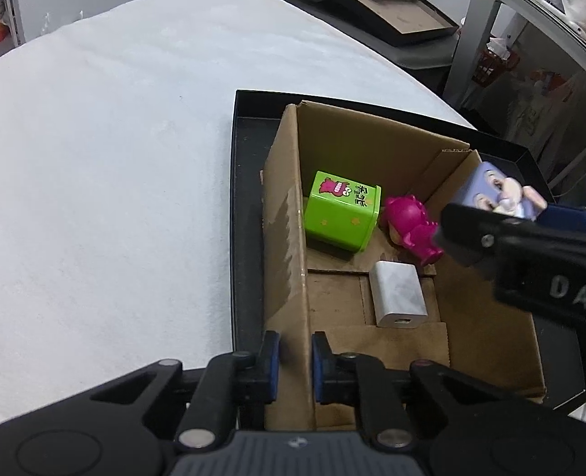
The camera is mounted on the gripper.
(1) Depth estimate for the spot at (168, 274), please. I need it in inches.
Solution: Its depth is about 9 in.
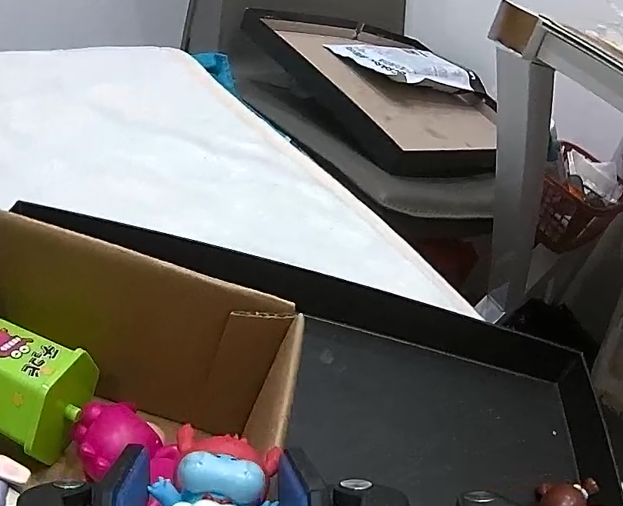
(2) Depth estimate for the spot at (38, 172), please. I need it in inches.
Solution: Its depth is about 17 in.
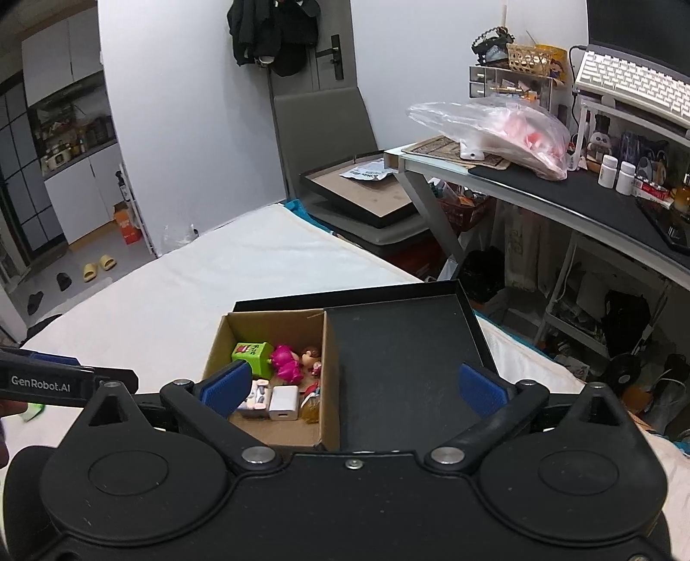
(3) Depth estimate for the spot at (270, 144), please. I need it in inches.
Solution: Its depth is about 69 in.
